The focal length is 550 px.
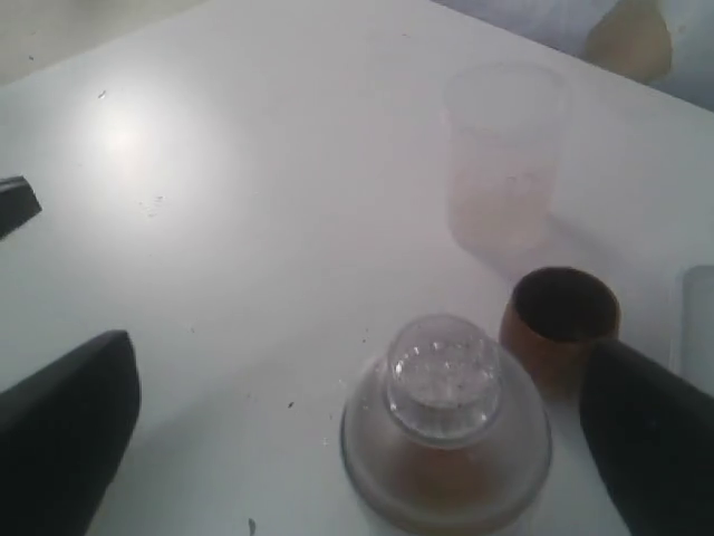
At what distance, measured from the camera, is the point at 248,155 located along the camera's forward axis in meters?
0.64

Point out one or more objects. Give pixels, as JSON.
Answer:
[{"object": "wooden cup", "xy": [560, 318]}, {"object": "frosted beaker", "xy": [502, 168]}]

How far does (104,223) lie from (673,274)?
54.7 cm

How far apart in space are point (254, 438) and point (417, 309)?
16.2 cm

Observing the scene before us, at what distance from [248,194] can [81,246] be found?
177mm

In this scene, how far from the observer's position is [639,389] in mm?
99

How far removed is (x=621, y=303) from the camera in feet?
1.43

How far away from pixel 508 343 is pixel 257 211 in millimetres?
297

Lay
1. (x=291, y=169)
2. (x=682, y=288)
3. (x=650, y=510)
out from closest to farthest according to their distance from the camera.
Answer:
(x=650, y=510) → (x=682, y=288) → (x=291, y=169)

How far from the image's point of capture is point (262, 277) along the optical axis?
50.9cm

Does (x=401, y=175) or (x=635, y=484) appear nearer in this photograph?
(x=635, y=484)

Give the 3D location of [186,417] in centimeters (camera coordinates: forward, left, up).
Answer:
(41.9, 12.8, -13.1)

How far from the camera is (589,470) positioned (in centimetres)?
35.2

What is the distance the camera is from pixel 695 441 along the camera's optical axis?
85mm

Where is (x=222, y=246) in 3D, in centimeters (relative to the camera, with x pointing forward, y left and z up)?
(54.5, 13.2, -0.2)

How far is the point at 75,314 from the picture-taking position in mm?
508

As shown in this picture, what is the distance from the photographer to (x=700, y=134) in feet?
1.84
